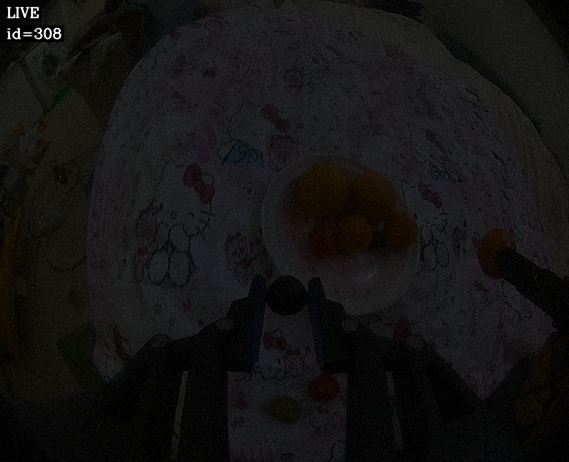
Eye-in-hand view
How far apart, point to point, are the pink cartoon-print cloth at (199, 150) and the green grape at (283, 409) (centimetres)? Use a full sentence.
The distance from the pink cartoon-print cloth at (199, 150) to the green grape at (283, 409) is 29.2 cm.
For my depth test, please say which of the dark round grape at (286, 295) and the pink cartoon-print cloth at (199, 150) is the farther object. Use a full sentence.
Of the dark round grape at (286, 295) and the pink cartoon-print cloth at (199, 150), the more remote from the camera is the pink cartoon-print cloth.
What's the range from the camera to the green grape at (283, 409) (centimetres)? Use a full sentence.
The camera sees the green grape at (283, 409) at a depth of 14.8 cm.
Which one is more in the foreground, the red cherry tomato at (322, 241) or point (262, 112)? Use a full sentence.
Depth-wise, of the red cherry tomato at (322, 241) and point (262, 112), the nearer is the red cherry tomato at (322, 241).
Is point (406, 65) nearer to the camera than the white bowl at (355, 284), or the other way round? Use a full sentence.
In the comparison between the white bowl at (355, 284) and point (406, 65), the closer to the camera is the white bowl at (355, 284).
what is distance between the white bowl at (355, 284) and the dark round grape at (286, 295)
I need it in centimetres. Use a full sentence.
distance from the white bowl at (355, 284) to the dark round grape at (286, 295) is roughly 14.2 cm
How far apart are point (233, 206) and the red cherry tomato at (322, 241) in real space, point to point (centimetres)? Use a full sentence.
A string stretched from point (233, 206) to the red cherry tomato at (322, 241) would measure 10.2 cm.
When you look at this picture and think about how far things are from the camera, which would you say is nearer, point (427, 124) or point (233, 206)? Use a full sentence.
Comparing point (427, 124) with point (233, 206), the nearer to the camera is point (233, 206).
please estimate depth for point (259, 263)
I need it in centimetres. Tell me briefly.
The distance between the lens and point (259, 263) is 22.0 cm.
